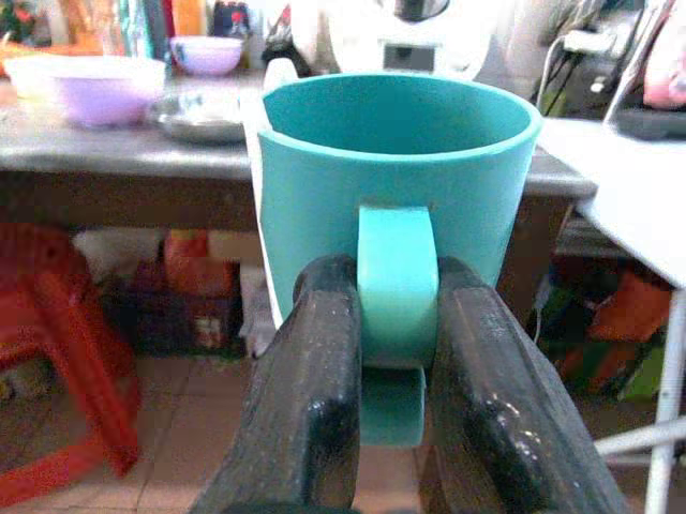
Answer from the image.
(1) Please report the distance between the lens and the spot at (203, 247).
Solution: 1.067 m
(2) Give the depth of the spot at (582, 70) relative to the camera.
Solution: 0.824 m
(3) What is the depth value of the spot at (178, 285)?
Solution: 1.103 m
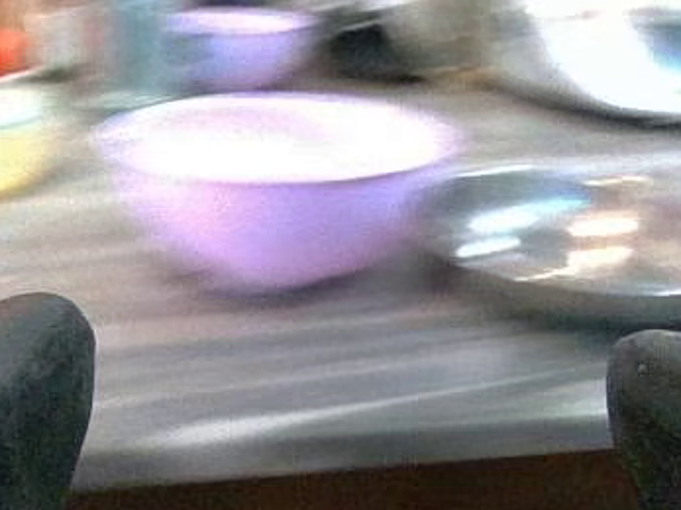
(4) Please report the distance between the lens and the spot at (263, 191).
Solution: 0.291 m
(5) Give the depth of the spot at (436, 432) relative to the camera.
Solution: 0.271 m
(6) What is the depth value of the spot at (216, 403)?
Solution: 0.274 m
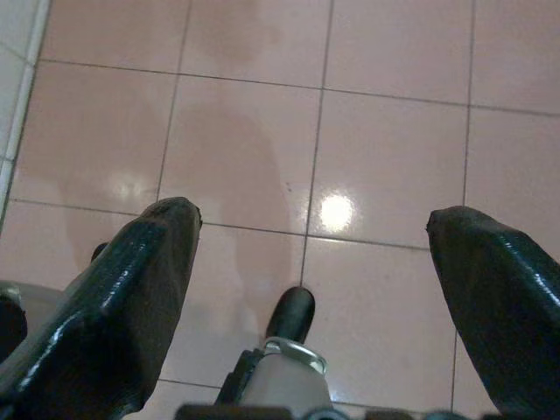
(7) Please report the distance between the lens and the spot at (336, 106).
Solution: 0.698 m
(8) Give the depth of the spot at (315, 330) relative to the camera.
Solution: 0.628 m
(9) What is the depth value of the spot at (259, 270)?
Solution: 0.657 m
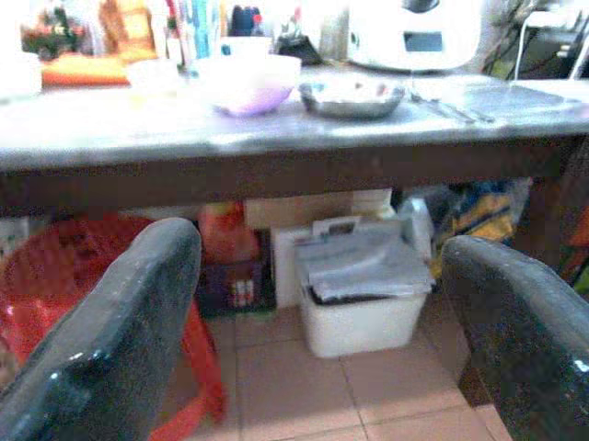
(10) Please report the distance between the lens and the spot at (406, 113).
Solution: 0.539 m
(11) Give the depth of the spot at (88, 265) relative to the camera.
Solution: 0.619 m
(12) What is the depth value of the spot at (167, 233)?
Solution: 0.086 m
